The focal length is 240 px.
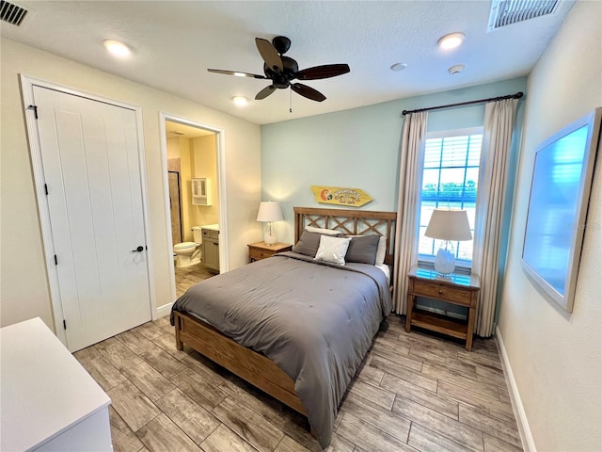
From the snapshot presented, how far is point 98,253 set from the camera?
8.29ft

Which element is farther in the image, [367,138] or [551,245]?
[367,138]

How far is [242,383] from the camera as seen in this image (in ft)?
6.83

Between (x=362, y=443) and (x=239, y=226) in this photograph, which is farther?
(x=239, y=226)

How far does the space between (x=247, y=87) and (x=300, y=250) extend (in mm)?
2144

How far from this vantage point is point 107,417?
112 cm

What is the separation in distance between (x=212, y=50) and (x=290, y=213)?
2.59 meters

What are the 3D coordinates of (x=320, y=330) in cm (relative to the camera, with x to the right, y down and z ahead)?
(13, 72, 167)

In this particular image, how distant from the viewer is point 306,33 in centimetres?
180

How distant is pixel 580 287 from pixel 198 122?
3812 millimetres

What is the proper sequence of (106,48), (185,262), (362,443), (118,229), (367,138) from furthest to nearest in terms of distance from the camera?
(185,262) > (367,138) > (118,229) > (106,48) > (362,443)

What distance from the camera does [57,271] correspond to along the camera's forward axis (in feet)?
7.45

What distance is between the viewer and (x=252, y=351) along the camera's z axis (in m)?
1.85

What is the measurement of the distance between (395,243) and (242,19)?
275 cm

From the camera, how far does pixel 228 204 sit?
3.86 m

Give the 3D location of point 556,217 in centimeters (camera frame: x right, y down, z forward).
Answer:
(143, -4, 136)

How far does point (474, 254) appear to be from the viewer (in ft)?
9.04

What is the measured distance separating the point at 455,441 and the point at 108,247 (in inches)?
135

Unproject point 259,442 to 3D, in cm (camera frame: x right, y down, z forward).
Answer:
(-27, 141, 158)

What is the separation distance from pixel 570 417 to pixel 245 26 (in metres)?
2.87

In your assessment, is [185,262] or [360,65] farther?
[185,262]

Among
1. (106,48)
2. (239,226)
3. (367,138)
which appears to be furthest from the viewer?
(239,226)

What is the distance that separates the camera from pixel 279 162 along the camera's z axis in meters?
4.20
